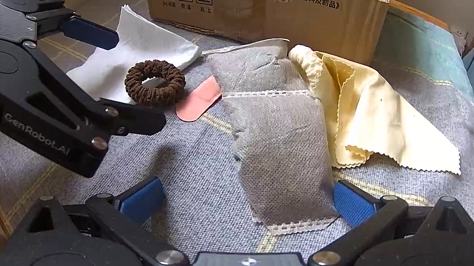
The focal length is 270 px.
Tell me how wide the grey fabric sachet at pixel (276, 120) is. (Unit: mm) -> 55 mm wide.
Distance of the white cloth at pixel (100, 76) from the lens in mm? -> It's 216 mm away.
whats closer to the camera the yellow cloth at pixel (367, 118) or the grey fabric sachet at pixel (276, 120) -> The grey fabric sachet is nearer the lens.
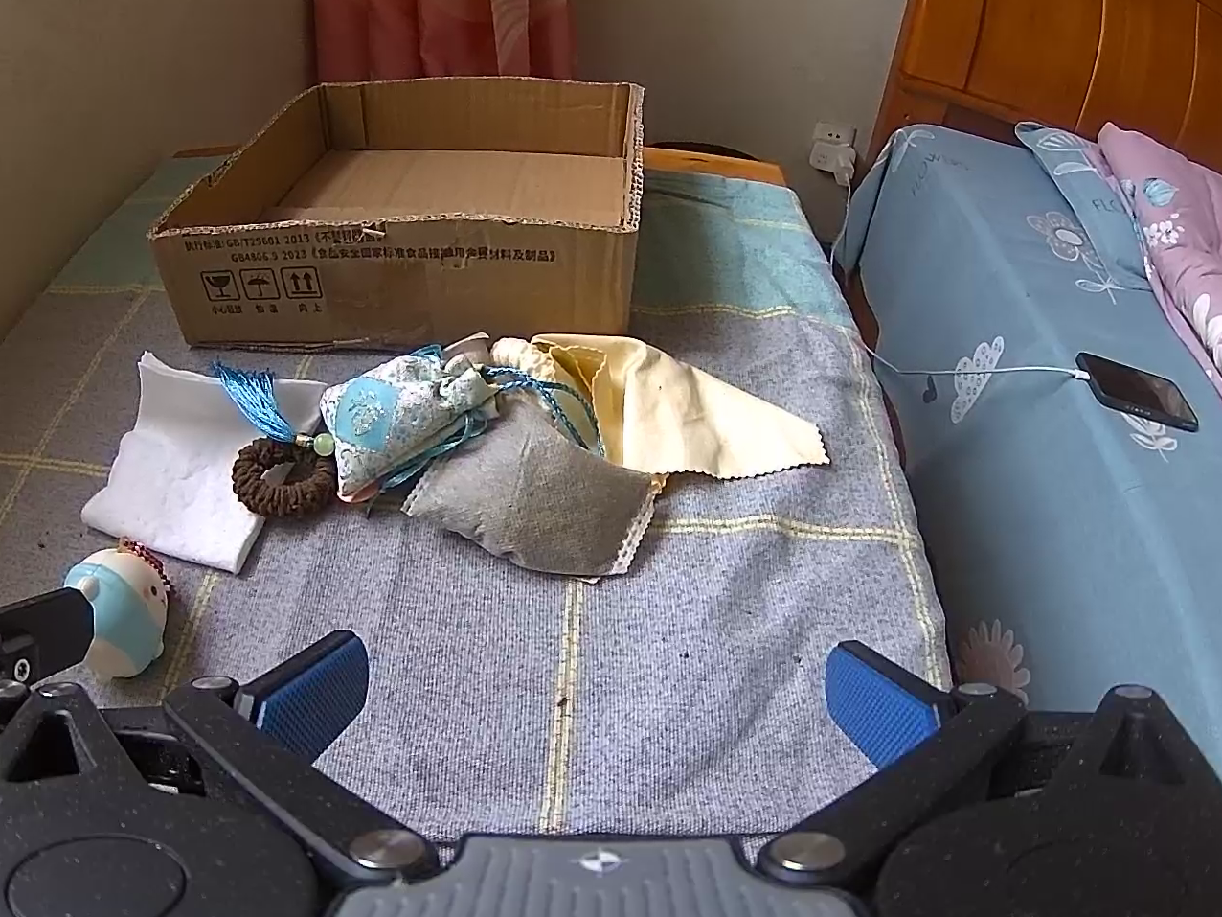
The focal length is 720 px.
Tell me how wide the grey pouch at pixel (546, 505) is. (Unit: mm) -> 53 mm wide.
Distance of the grey pouch at pixel (546, 505) from the lens in mm? -> It's 277 mm away.
whats closer to the camera the box at pixel (381, 224) or the dark phone at pixel (1137, 393) -> The box is nearer the lens.
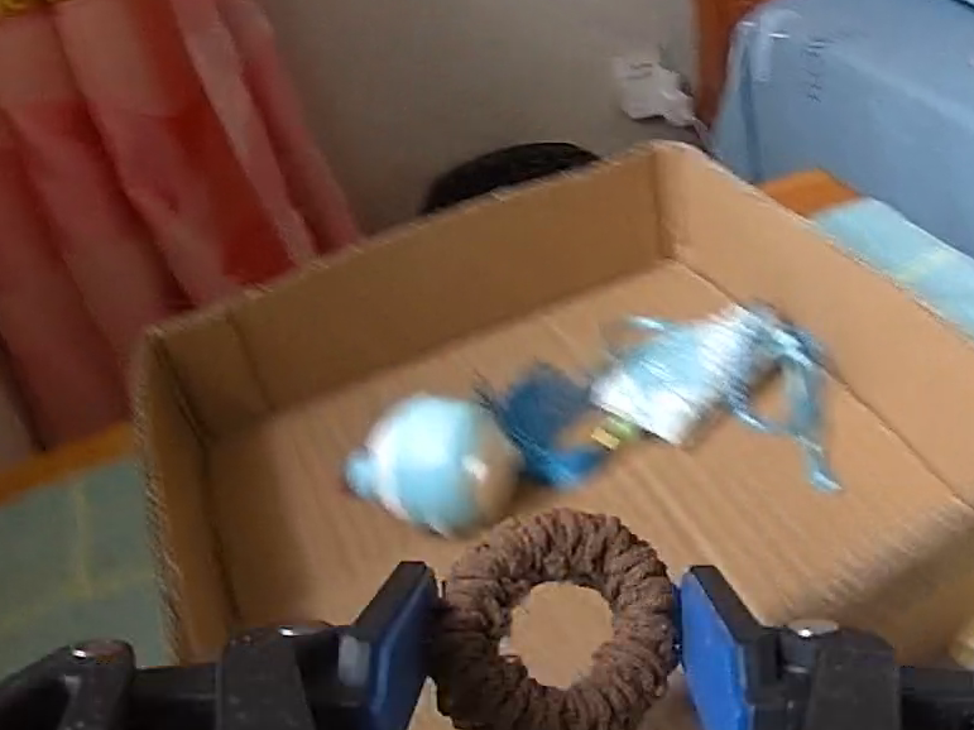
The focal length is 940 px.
Tell me how wide the light blue plush toy at pixel (433, 462) is. (Unit: mm) -> 53 mm wide.
Distance of the brown hair scrunchie at pixel (518, 719) from the lens in mm? -> It's 133 mm away.
whats closer to the camera the light blue plush toy at pixel (433, 462) or the cardboard box at pixel (258, 394) -> The light blue plush toy is nearer the lens.
